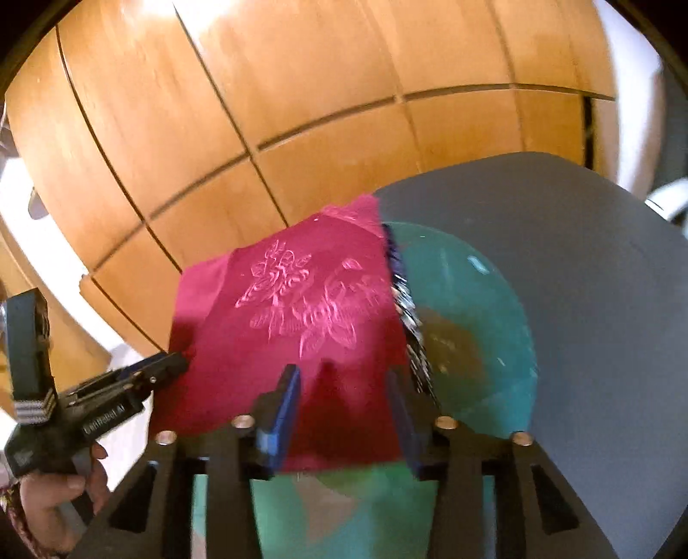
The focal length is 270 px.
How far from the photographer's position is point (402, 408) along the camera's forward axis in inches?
3.47

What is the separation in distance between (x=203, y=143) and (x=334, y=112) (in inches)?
12.32

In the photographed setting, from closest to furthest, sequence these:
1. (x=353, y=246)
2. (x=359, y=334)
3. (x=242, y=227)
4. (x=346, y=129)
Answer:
1. (x=359, y=334)
2. (x=353, y=246)
3. (x=346, y=129)
4. (x=242, y=227)

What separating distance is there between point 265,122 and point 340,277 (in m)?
0.510

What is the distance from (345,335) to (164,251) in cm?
73.8

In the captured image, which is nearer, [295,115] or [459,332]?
[459,332]

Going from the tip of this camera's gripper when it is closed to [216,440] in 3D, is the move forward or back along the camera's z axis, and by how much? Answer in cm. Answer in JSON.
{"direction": "back", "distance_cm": 6.6}

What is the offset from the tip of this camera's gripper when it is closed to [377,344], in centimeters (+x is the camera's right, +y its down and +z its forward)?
(1.9, -1.1, 2.3)

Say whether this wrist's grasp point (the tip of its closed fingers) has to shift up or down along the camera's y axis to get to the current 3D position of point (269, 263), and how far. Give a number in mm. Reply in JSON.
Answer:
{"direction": "up", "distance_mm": 69}

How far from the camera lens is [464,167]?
0.459 metres

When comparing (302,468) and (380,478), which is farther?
(380,478)

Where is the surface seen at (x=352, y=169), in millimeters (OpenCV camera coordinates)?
(23, -314, 580)

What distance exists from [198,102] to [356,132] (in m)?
0.381

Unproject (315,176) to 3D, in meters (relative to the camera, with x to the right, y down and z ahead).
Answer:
(-0.064, -0.296, 0.582)

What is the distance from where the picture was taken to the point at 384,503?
14.4 cm

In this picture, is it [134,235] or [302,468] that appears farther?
[134,235]

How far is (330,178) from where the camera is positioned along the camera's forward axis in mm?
589

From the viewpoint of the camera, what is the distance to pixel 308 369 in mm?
151

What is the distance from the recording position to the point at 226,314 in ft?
0.686

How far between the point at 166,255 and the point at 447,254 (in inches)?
29.41

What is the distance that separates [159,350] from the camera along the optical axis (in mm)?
921

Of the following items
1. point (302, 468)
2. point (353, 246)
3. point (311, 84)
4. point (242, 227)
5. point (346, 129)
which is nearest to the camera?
point (302, 468)

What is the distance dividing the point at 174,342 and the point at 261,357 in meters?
0.133

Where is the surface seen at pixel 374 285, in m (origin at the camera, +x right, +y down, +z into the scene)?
(0.021, -0.010, 0.174)

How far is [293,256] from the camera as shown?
0.217m

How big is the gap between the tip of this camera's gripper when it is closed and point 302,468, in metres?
0.061

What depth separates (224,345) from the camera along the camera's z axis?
0.610ft
